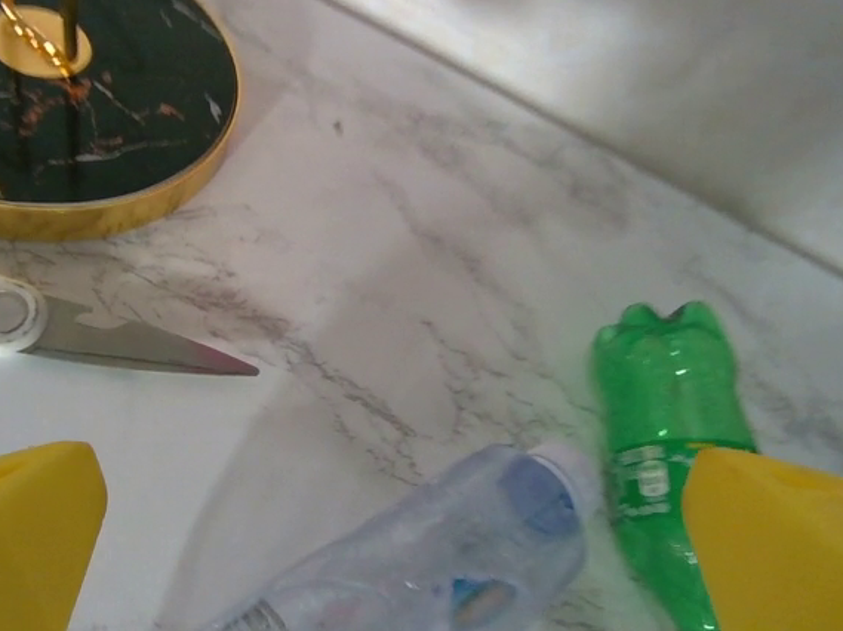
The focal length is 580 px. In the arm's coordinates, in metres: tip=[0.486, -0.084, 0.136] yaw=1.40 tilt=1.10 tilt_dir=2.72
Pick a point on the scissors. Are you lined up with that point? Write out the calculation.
Scissors: pixel (65, 332)
Where the gripper would land if lowered vertically: (231, 551)
Gap right in the image ≈ -0.066 m
Gap up in the image ≈ 0.064 m
Image right, in the arm's axes = (cos(yaw), sin(yaw)) = (cos(1.40), sin(1.40)) = (0.170, 0.985)
Image up, in the arm's axes = (-sin(yaw), cos(yaw)) = (-0.985, 0.170)
Move = gap right × image right + gap up × image up = -0.066 × (0.170, 0.985) + 0.064 × (-0.985, 0.170) = (-0.074, -0.054) m
Target = tip + move = (0.486, -0.084) + (-0.074, -0.054) = (0.412, -0.138) m
Distance to move = √((-0.074)² + (-0.054)²) = 0.092 m
Lined up (within 0.02 m)? 0.092 ≥ 0.02, so no
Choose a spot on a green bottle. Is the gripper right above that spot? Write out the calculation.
Green bottle: pixel (657, 434)
Where the gripper would land if lowered vertically: (231, 551)
Gap right in the image ≈ 0.159 m
Gap up in the image ≈ 0.050 m
Image right, in the arm's axes = (cos(yaw), sin(yaw)) = (cos(1.40), sin(1.40)) = (0.170, 0.985)
Image up, in the arm's axes = (-sin(yaw), cos(yaw)) = (-0.985, 0.170)
Move = gap right × image right + gap up × image up = 0.159 × (0.170, 0.985) + 0.050 × (-0.985, 0.170) = (-0.022, 0.165) m
Target = tip + move = (0.486, -0.084) + (-0.022, 0.165) = (0.464, 0.081) m
Distance to move = √((-0.022)² + 0.165²) = 0.166 m
Lined up (within 0.02 m)? 0.166 ≥ 0.02, so no
